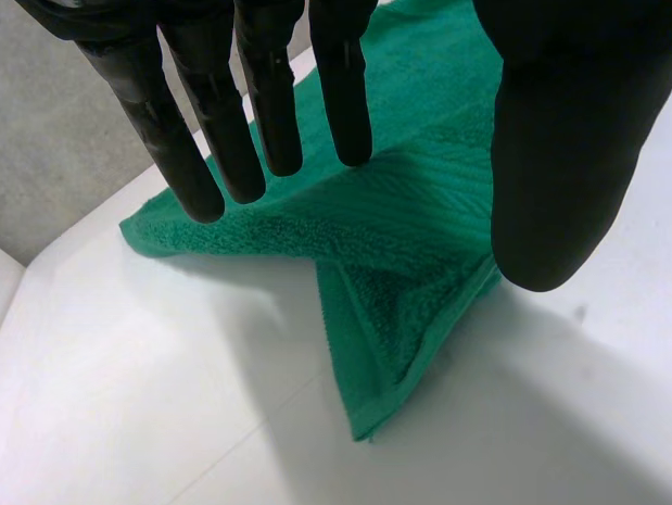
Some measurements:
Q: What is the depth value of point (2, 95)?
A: 512 mm
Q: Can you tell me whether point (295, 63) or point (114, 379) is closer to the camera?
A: Point (114, 379)
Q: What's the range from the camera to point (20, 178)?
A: 549 mm
